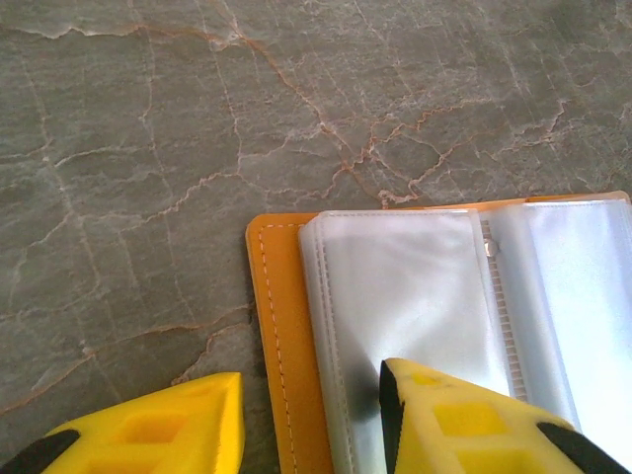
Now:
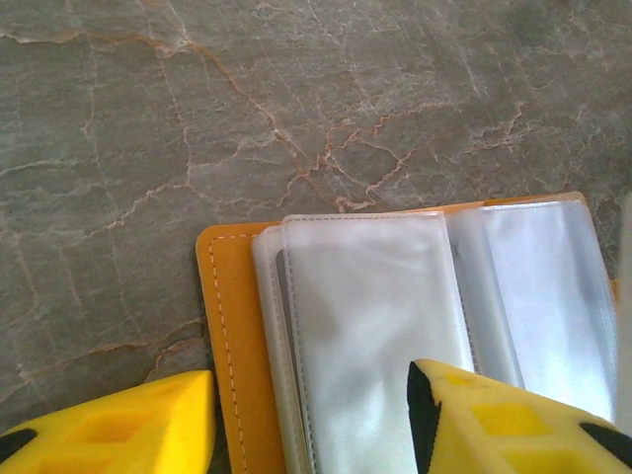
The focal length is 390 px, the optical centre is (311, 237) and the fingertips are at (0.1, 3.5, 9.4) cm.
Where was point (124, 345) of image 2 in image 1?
[178, 327]
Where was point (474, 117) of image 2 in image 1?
[516, 113]
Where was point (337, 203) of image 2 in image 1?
[380, 197]
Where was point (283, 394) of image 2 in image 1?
[325, 382]
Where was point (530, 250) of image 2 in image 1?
[575, 247]
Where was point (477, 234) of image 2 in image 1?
[520, 230]
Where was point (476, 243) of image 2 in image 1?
[519, 239]
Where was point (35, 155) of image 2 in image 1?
[97, 142]
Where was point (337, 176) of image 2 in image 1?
[380, 169]
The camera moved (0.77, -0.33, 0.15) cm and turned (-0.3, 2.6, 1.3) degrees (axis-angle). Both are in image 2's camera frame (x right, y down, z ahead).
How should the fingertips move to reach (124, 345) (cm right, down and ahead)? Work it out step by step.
In image 1: (178, 327)
Lens distortion: small
With the camera's turn undone = (178, 327) rotated by (0.3, -2.6, -1.3) degrees = (160, 330)
Parallax in x = 160 - 124 = 36 px
Pixels from centre = 160 - 311 = -151 px
Depth = (focal length × move right - pixels from centre × move ahead) / parallax = (390 × 0.77 - (-151) × 0.15) / 36 = (300.3 - (-22.65)) / 36 = 322.95 / 36 = 9.0 cm
Right of the camera = (x - centre x) × depth / focal length = (124 - 311) × 9.0 / 390 = -4.3 cm
Down from the camera = (y - centre y) × depth / focal length = (345 - 237) × 9.0 / 390 = 2.5 cm
Offset = (right, down, depth) - fingertips = (-4.3, 2.5, 9.0) - (0.1, 3.5, 9.4) = (-4.4, -1.0, -0.4) cm
Would the fingertips close on that exact spot? maybe
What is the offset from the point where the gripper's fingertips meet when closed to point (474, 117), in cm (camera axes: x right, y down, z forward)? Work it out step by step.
In image 1: (516, 113)
Lens distortion: small
With the camera's turn undone = (516, 113) rotated by (0.3, -2.6, -1.3) degrees = (491, 109)
Parallax in x = 491 - 474 = 17 px
Pixels from centre = 491 - 311 = 180 px
Depth = (focal length × move right - pixels from centre × move ahead) / parallax = (390 × 0.77 - 180 × 0.15) / 17 = (300.3 - 27) / 17 = 273.3 / 17 = 16.1 cm
Right of the camera = (x - centre x) × depth / focal length = (474 - 311) × 16.1 / 390 = 6.7 cm
Down from the camera = (y - centre y) × depth / focal length = (117 - 237) × 16.1 / 390 = -5.0 cm
Offset = (right, down, depth) - fingertips = (6.7, -5.0, 16.1) - (0.1, 3.5, 9.4) = (6.6, -8.5, 6.7) cm
Would the fingertips close on that exact spot? no
